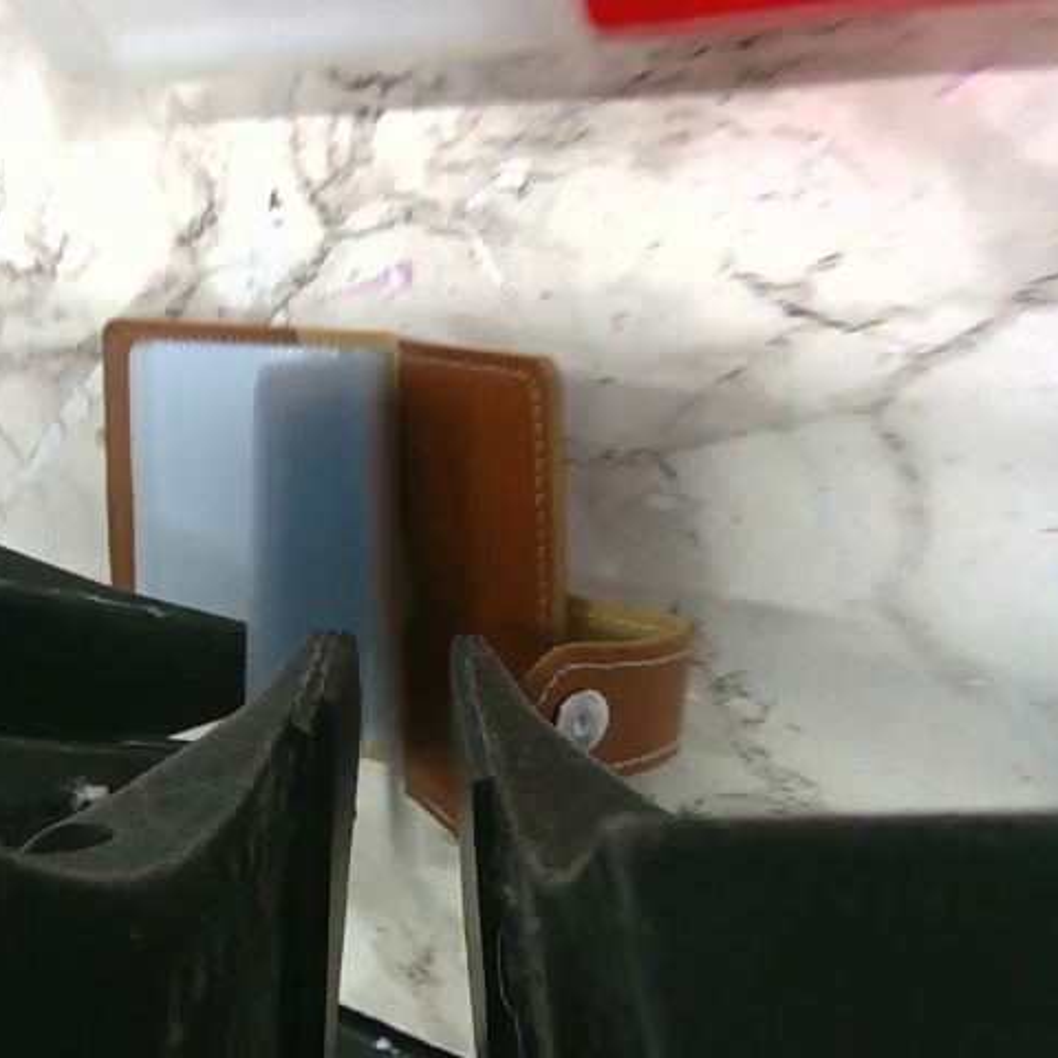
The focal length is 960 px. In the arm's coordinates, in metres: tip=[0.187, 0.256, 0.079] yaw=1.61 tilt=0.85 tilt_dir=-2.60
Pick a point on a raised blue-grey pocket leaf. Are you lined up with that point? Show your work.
Raised blue-grey pocket leaf: pixel (318, 497)
Where the gripper would land, going straight down: (482, 618)
Error right in the image ≈ -0.031 m
Error up in the image ≈ 0.021 m
Image right, in the arm's axes = (cos(yaw), sin(yaw)) = (cos(1.61), sin(1.61)) = (-0.039, 0.999)
Image up, in the arm's axes = (-sin(yaw), cos(yaw)) = (-0.999, -0.039)
Move = error right * image right + error up * image up = -0.031 * (-0.039, 0.999) + 0.021 * (-0.999, -0.039) = (-0.020, -0.032) m
New position = tip + move = (0.187, 0.256) + (-0.020, -0.032) = (0.167, 0.224) m
Length of the move = sqrt((-0.020)^2 + (-0.032)^2) = 0.038 m
Lined up (within 0.02 m)? 0.038 >= 0.02, so no
